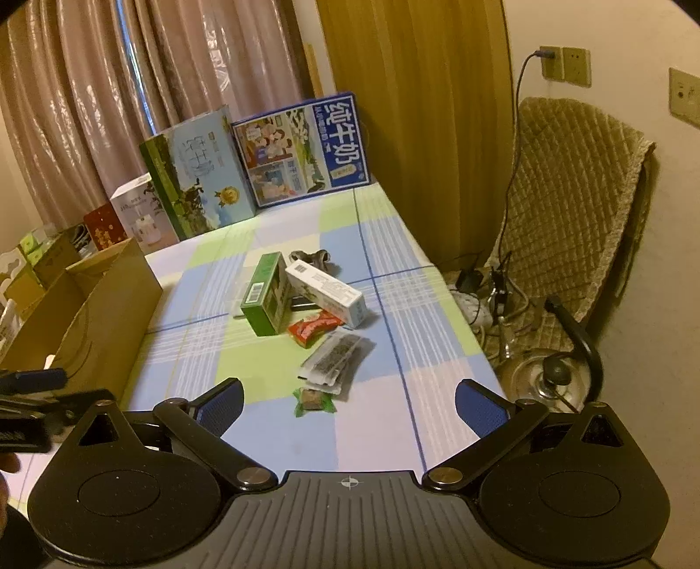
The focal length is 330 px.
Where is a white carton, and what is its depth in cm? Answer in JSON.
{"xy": [336, 297], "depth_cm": 39.3}
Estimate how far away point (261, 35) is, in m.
1.115
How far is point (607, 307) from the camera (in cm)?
61.9
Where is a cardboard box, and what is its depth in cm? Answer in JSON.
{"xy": [266, 299], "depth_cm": 40.9}
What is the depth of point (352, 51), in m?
0.616
